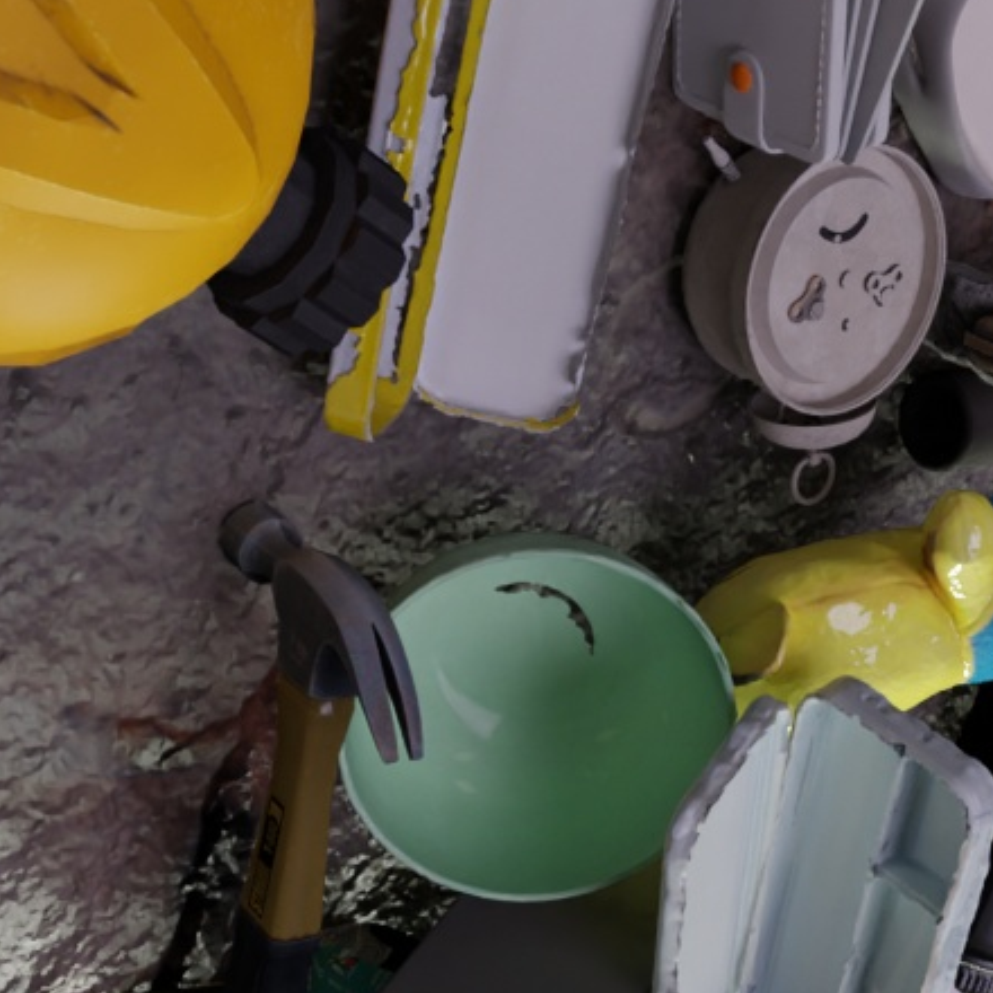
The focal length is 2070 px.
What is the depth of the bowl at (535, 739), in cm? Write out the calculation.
Edges: (353, 724), (735, 721)
True size ≈ 14.8 cm
Size in the image = sqrt((735 - 353)^2 + (724 - 721)^2) = 382 px
Depth = focal length * true size / size in the image = 2070 * 14.8 / 382 = 80.2 cm
